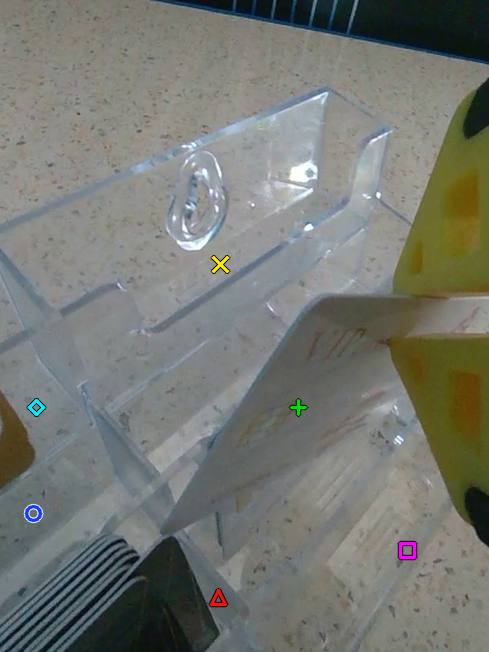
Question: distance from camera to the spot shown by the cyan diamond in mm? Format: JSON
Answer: {"result_mm": 164}

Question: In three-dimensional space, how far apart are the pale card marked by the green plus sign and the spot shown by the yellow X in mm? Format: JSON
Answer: {"result_mm": 130}

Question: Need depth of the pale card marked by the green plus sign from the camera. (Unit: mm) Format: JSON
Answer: {"result_mm": 100}

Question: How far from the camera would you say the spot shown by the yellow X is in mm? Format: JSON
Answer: {"result_mm": 219}

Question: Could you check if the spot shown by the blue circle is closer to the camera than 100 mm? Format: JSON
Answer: {"result": false}

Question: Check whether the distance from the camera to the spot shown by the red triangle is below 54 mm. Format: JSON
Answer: {"result": false}

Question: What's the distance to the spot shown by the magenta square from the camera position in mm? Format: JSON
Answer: {"result_mm": 152}

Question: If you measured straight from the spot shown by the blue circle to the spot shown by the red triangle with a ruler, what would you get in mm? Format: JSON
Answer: {"result_mm": 62}

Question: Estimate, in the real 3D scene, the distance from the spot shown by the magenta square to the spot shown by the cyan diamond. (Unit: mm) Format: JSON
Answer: {"result_mm": 135}

